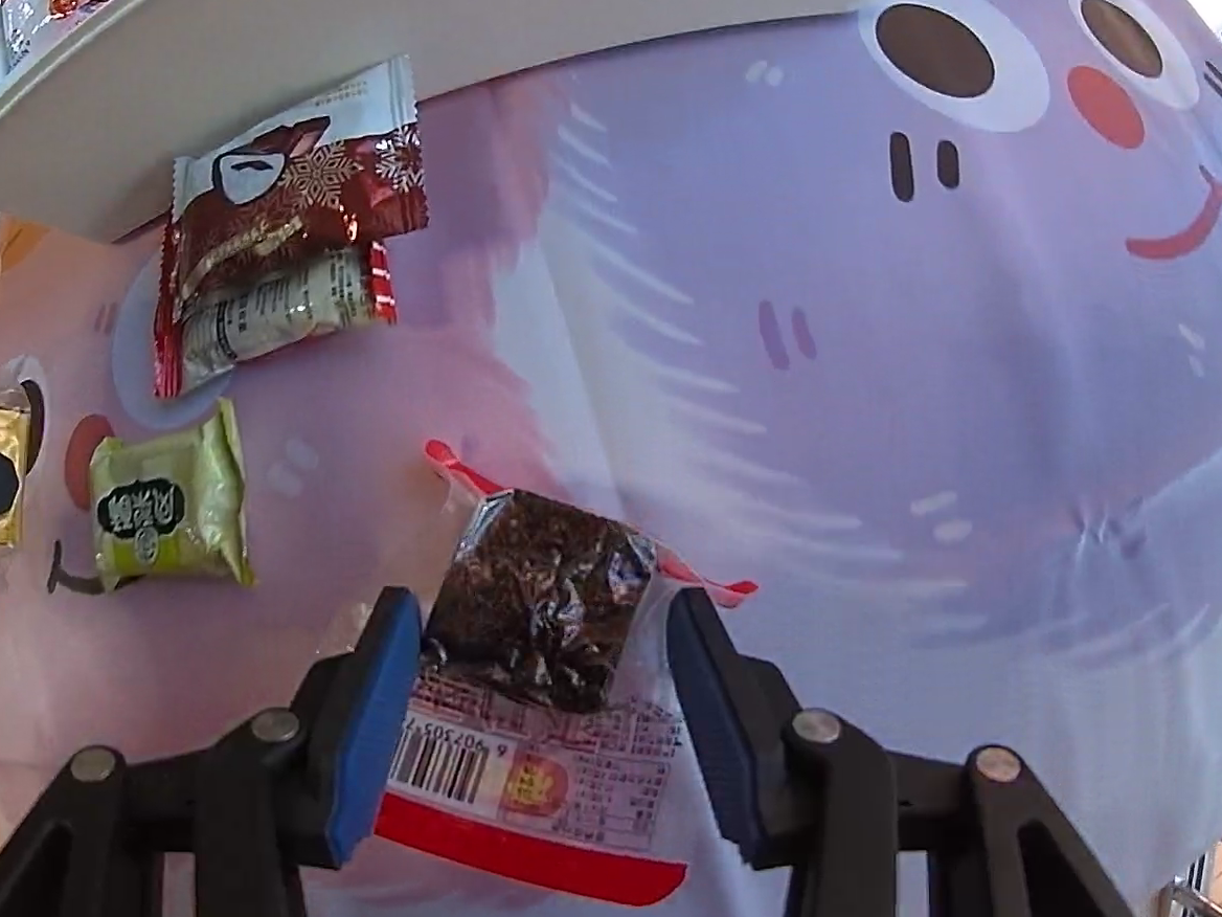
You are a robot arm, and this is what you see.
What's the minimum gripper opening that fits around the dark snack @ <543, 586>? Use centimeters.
3.8 cm
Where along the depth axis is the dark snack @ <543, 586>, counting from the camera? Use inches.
4.8 in
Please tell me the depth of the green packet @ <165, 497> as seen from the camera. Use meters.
0.148 m
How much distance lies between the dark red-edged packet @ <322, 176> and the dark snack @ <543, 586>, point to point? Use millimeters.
105 mm
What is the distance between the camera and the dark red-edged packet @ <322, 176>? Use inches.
5.3 in
